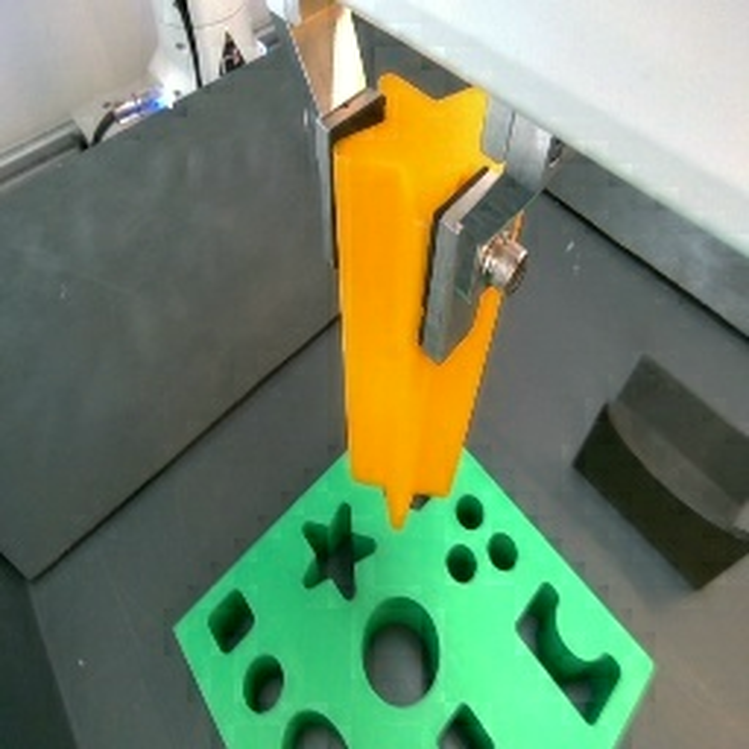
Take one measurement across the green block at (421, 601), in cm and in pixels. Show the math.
Physical span ≈ 28.2 cm
Edge pixels: (200, 601), (598, 601)
Span in pixels = 598 - 200 = 398 px
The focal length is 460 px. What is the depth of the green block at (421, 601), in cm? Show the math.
Depth = focal length * physical span / span in pixels = 460 * 28.2 / 398 = 32.6 cm
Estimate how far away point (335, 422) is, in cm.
45.2
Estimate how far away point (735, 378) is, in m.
0.467
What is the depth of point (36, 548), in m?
0.377
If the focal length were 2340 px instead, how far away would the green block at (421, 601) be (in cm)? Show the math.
Depth = focal length * physical span / span in pixels = 2340 * 28.2 / 398 = 165.8 cm
